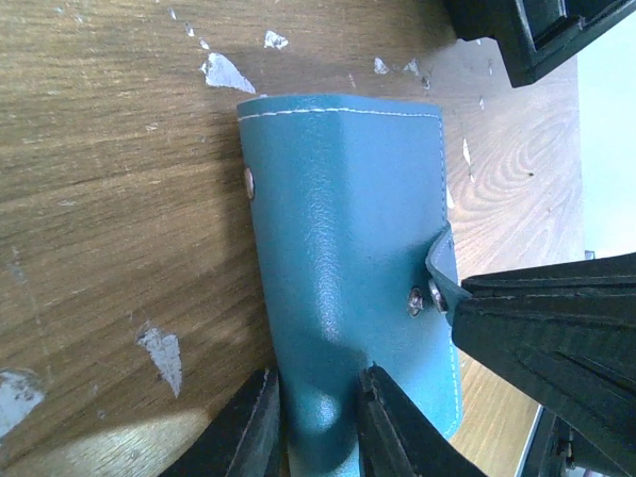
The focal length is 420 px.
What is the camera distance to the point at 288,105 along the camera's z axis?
7.4 cm

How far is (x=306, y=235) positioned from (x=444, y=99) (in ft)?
0.42

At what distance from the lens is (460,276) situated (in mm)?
195

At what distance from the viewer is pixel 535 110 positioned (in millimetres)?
309

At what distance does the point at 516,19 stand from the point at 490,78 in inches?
3.27

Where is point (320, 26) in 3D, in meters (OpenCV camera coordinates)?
(0.001, -0.058, 0.114)

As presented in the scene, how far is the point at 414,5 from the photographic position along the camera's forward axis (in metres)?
0.16

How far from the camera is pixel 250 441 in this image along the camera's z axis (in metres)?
0.07

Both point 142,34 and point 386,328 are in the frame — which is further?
point 386,328

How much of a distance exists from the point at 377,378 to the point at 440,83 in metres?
0.14

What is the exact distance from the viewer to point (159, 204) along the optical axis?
77 mm

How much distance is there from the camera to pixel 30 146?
61 millimetres

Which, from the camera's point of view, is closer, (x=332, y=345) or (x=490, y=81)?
(x=332, y=345)

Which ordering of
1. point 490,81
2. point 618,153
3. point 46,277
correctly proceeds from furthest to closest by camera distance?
1. point 618,153
2. point 490,81
3. point 46,277

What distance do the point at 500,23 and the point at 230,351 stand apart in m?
0.15

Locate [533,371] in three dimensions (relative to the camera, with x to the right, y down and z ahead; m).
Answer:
(0.049, 0.030, 0.094)

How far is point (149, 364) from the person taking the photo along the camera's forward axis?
7.5 centimetres

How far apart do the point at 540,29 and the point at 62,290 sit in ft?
0.58

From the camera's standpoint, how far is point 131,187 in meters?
0.07

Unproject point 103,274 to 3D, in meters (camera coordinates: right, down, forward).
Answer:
(-0.036, 0.006, 0.069)

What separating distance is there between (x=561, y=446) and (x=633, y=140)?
1.263 ft

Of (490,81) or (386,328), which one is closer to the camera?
(386,328)

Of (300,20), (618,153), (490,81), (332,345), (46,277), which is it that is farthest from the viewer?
(618,153)
